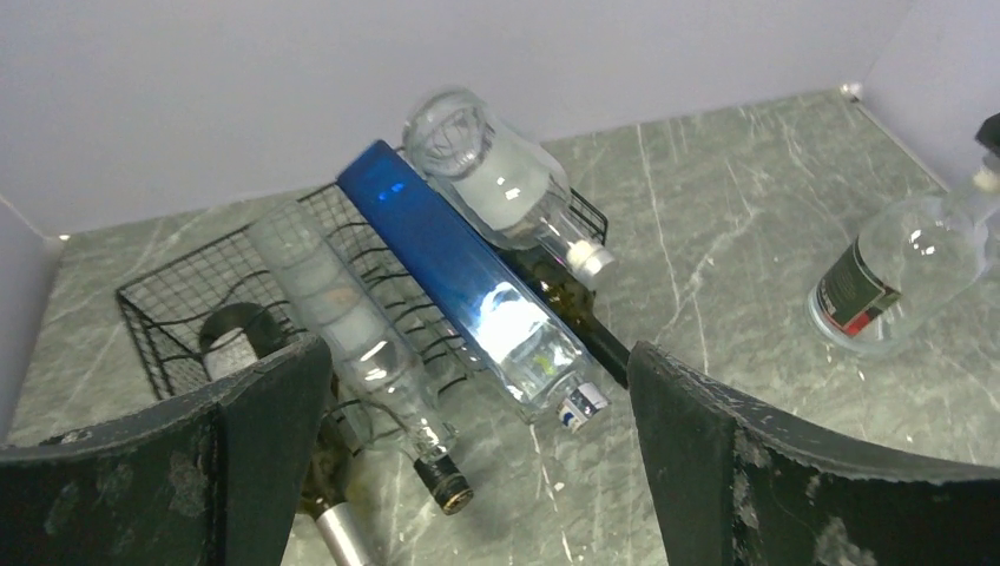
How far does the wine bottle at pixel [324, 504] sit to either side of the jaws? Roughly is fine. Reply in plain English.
The arm's lateral step to align the jaws with the wine bottle at pixel [324, 504] is 13 cm left.
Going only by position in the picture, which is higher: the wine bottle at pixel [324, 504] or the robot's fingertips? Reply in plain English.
In the picture, the robot's fingertips appear higher than the wine bottle at pixel [324, 504].
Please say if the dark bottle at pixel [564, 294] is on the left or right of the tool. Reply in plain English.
Measured against the claw, the dark bottle at pixel [564, 294] lies right.
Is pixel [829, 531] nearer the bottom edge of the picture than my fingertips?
Yes.
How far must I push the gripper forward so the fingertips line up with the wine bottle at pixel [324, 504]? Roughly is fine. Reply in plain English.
The gripper's remaining advance to be level with the wine bottle at pixel [324, 504] is 4 cm.
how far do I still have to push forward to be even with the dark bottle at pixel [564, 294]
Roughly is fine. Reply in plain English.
The approach depth from the fingertips to the dark bottle at pixel [564, 294] is about 23 cm.
